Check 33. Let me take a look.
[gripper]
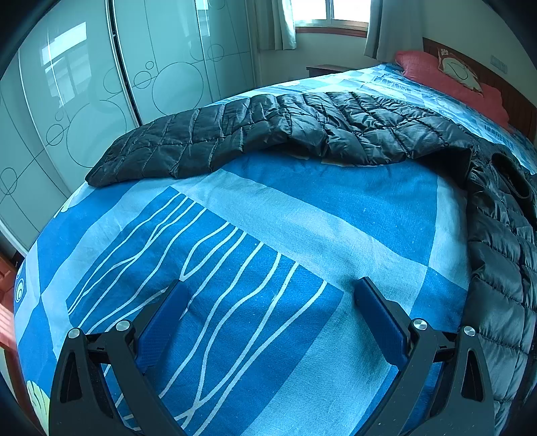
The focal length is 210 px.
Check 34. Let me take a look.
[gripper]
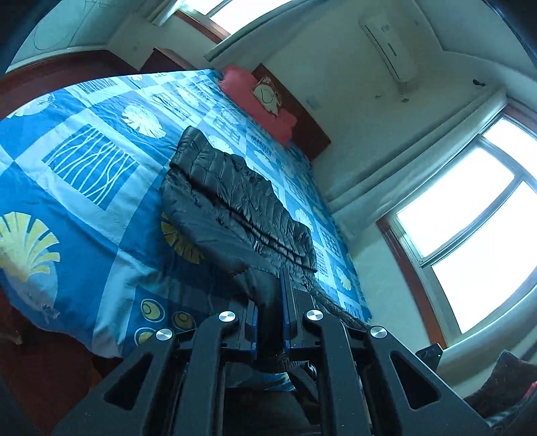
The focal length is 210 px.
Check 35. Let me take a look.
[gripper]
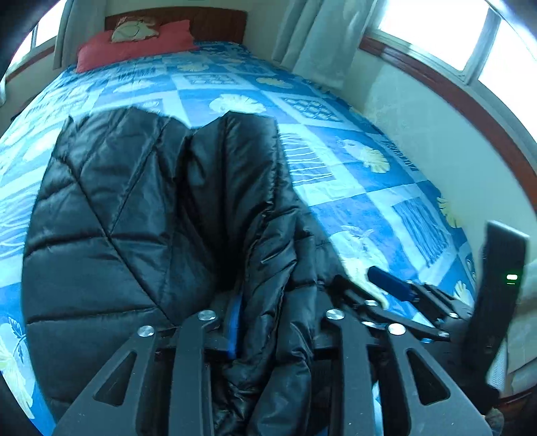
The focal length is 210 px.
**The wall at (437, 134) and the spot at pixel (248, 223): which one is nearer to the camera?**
Looks like the spot at pixel (248, 223).

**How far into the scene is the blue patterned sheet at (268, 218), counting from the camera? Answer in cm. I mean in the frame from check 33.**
It's roughly 12.6 centimetres from the lens.

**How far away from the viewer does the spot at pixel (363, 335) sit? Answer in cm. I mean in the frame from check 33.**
Around 8.1 centimetres.

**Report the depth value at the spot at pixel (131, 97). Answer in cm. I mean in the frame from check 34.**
Roughly 39.4 centimetres from the viewpoint.

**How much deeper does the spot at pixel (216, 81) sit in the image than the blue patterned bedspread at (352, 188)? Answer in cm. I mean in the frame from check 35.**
About 17.2 centimetres.

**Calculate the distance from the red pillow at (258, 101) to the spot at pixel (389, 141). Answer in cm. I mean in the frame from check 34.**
My estimate is 109.5 centimetres.

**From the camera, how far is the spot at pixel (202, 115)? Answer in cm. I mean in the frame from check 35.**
36.9 centimetres or so.

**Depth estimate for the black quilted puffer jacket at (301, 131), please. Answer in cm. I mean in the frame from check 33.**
About 15.1 centimetres from the camera.

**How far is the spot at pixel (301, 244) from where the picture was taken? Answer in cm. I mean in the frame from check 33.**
The camera is 11.3 centimetres from the spot at pixel (301, 244).

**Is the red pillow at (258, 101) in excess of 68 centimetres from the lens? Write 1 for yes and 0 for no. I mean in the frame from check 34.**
1

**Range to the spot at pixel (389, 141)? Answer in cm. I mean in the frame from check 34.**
Around 133.0 centimetres.

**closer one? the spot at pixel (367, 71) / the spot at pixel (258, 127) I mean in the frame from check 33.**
The spot at pixel (258, 127) is in front.

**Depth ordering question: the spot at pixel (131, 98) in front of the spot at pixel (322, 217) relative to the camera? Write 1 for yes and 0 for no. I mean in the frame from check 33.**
0

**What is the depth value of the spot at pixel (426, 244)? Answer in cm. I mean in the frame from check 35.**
The depth is 33.2 centimetres.

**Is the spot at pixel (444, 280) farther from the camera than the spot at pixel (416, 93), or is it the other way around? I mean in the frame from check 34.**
the spot at pixel (416, 93)

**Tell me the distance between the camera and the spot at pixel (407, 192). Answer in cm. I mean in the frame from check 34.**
The camera is 104.1 centimetres from the spot at pixel (407, 192).

